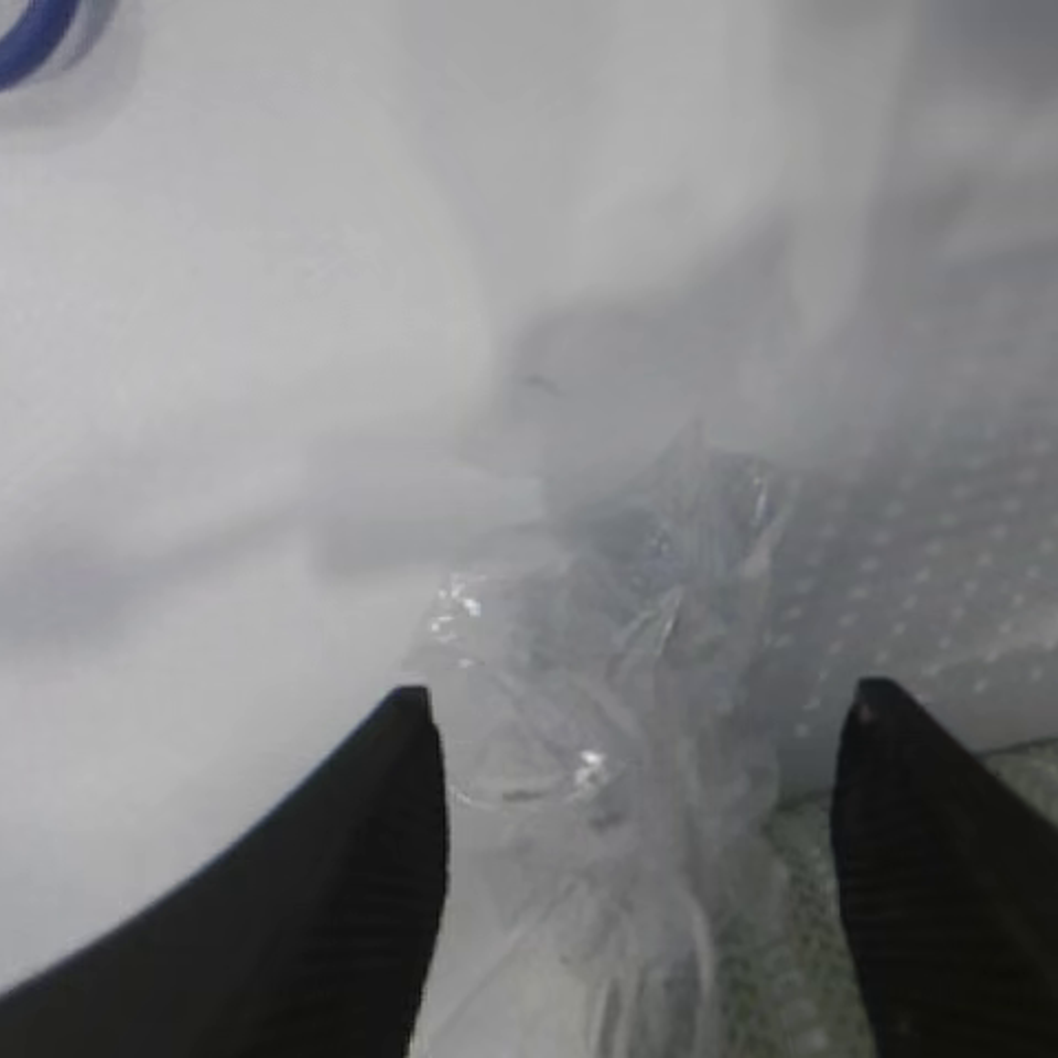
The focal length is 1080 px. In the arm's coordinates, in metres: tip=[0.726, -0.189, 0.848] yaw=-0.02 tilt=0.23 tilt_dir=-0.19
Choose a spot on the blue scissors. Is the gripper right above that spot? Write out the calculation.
Blue scissors: at (5, 65)
Going straight down, the gripper lands at: (564, 525)
Error right in the image: about -0.062 m
Error up in the image: about 0.064 m
Image right, in the arm's axes = (cos(yaw), sin(yaw)) = (cos(-0.02), sin(-0.02)) = (1.000, -0.020)
Image up, in the arm's axes = (-sin(yaw), cos(yaw)) = (0.020, 1.000)
Move = error right * image right + error up * image up = -0.062 * (1.000, -0.020) + 0.064 * (0.020, 1.000) = (-0.061, 0.065) m
Target = tip + move = (0.726, -0.189) + (-0.061, 0.065) = (0.665, -0.124) m
Distance to move = sqrt((-0.061)^2 + 0.065^2) = 0.089 m
Lined up (within 0.02 m)? 0.089 >= 0.02, so no
